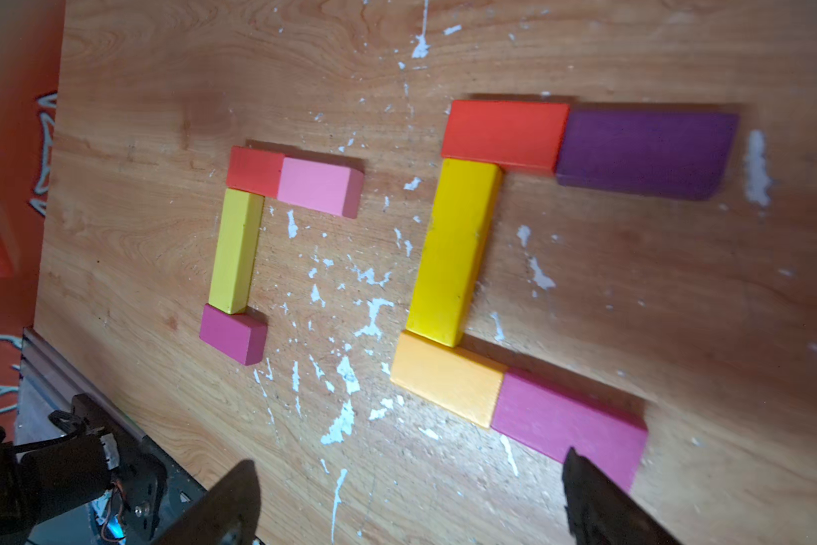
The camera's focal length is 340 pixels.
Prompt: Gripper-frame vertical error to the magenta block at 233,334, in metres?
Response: For the arm to point straight at the magenta block at 233,334, its up/down shift in the gripper's own frame is 0.060 m down.

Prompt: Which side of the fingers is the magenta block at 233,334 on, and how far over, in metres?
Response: The left/right gap between the gripper fingers and the magenta block at 233,334 measures 0.139 m left.

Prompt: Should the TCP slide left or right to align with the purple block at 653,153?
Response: For alignment with the purple block at 653,153, the direction of travel is right.

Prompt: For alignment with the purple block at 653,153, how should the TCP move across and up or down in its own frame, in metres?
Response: In the gripper's frame, pointing the fingers straight at the purple block at 653,153 calls for a shift of 0.098 m right and 0.071 m up.

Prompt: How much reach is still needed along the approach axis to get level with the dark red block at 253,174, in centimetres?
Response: Depth-wise, along the approach, the dark red block at 253,174 lies in front of the fingers by 19.4 cm.

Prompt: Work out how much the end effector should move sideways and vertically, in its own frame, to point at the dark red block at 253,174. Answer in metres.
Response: In the gripper's frame, pointing the fingers straight at the dark red block at 253,174 calls for a shift of 0.119 m left and 0.045 m up.

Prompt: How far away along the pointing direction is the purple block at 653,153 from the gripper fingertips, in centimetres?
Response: To be level with the purple block at 653,153, the gripper must still advance 8.3 cm.

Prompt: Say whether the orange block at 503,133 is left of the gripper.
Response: nope

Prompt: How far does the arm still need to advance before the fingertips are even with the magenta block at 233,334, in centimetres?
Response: In the gripper's forward direction, the gap from the tips to the magenta block at 233,334 measures 15.2 cm.

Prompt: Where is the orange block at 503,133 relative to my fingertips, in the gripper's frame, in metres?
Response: In the end effector's own frame, reaching the orange block at 503,133 takes a move of 0.044 m right, 0.076 m up and 0.117 m forward.

